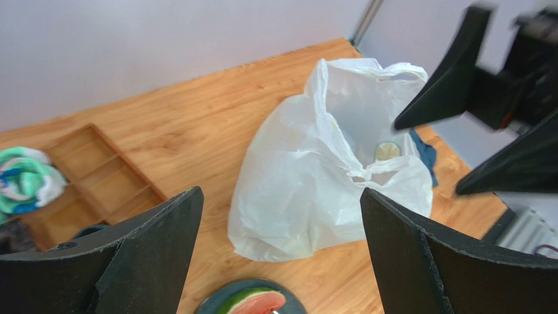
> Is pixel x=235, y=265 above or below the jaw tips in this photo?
Below.
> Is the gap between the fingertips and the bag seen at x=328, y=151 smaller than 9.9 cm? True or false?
False.
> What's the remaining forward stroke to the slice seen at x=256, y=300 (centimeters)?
Around 3.3 cm.
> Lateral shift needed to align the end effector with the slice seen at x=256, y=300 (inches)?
1.6 in left.
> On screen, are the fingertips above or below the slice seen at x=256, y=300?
Above.
